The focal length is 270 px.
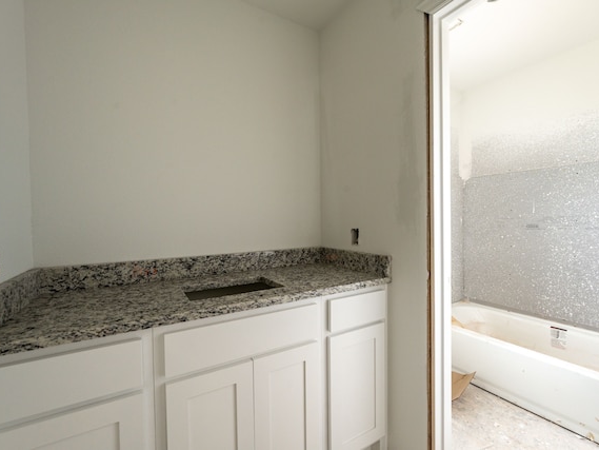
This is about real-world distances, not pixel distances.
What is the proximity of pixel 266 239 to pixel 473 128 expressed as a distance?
7.86 feet

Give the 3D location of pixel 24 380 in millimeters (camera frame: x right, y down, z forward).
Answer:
(-661, 374, 622)

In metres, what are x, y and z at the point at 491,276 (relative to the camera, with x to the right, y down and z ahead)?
(1.77, 0.48, 2.53)

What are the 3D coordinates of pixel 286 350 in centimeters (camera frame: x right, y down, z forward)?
(-5, 48, 102)

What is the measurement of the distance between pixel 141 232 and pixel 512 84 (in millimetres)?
3081

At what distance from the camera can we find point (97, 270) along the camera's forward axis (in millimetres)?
1119

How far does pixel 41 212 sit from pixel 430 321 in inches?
66.2

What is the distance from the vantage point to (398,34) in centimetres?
125

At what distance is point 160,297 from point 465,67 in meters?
2.82

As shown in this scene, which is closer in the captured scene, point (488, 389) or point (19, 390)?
point (19, 390)

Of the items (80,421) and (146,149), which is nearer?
(80,421)

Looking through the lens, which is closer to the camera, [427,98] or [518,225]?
[427,98]

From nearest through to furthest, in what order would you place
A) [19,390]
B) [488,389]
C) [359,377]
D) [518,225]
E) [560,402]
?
[19,390] → [359,377] → [560,402] → [488,389] → [518,225]

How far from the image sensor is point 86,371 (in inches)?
27.1

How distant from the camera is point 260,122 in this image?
1.55 metres

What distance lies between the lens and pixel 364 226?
1451mm

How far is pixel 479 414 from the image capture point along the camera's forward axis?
1.65m

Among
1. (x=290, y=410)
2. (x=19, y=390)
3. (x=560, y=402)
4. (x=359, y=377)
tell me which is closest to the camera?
(x=19, y=390)

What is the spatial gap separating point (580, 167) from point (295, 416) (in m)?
2.56

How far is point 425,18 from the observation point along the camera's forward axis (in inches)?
46.1

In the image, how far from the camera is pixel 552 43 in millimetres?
1961

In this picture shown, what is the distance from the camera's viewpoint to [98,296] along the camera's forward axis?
3.27ft

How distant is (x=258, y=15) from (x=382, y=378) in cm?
207
